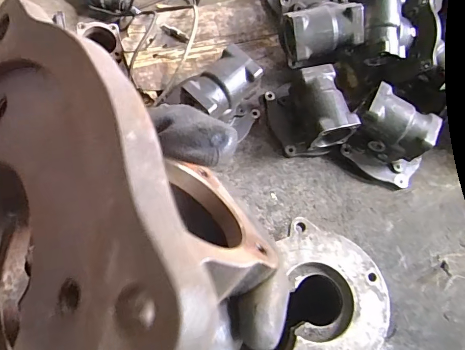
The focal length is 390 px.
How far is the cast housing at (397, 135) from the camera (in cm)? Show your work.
Edges: (414, 106), (370, 176)
Physical size ≈ 14.7 cm
Size in pixels = √((414 − 370)² + (176 − 106)²) = 83 px
Distance = focal length × physical size / size in pixels = 390 × 14.7 / 83 = 69.1 cm
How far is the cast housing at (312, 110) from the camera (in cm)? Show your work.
Edges: (294, 70), (333, 146)
Physical size ≈ 15.3 cm
Size in pixels = √((333 − 294)² + (146 − 70)²) = 85 px
Distance = focal length × physical size / size in pixels = 390 × 15.3 / 85 = 70.2 cm
